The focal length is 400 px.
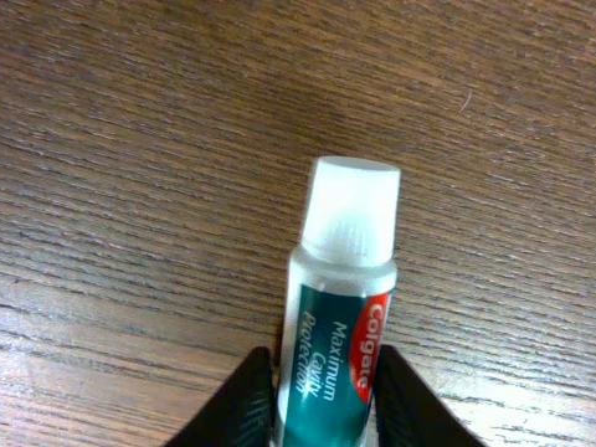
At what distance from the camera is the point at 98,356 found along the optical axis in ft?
0.341

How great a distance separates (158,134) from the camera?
9.1 cm

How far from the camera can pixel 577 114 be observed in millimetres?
85

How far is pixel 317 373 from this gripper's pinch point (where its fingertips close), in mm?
17

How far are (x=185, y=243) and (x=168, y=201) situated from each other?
0.010 meters

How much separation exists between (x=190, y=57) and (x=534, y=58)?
7.4cm

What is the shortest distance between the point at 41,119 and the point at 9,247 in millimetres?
31

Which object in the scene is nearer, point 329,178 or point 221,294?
point 329,178

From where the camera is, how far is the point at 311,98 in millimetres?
87

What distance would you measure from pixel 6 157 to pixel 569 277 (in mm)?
134

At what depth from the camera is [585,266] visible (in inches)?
3.68

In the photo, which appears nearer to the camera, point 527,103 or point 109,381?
point 527,103

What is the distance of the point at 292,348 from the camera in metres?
0.082

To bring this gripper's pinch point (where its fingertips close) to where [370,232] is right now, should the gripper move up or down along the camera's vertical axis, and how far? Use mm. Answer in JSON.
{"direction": "up", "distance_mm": 32}

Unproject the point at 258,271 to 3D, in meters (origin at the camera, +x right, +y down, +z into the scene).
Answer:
(-0.009, 0.011, 0.097)

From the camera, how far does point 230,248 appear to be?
9.6cm

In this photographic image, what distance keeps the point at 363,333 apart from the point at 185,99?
6.1cm

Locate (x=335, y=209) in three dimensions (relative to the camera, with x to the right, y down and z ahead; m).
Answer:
(0.007, -0.003, 0.075)

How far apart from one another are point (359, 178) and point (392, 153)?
2.0cm

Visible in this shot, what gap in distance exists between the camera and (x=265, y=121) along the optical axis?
3.50 inches

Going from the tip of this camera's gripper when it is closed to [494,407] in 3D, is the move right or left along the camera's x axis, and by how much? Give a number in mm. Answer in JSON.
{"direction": "right", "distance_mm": 47}

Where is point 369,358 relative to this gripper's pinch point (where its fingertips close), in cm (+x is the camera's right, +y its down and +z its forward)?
(0.8, -0.7, -1.5)

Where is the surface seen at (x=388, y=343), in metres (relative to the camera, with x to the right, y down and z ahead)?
(0.023, 0.030, 0.100)

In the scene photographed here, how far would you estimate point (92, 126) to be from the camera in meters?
0.091

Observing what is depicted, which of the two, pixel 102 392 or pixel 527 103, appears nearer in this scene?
pixel 527 103
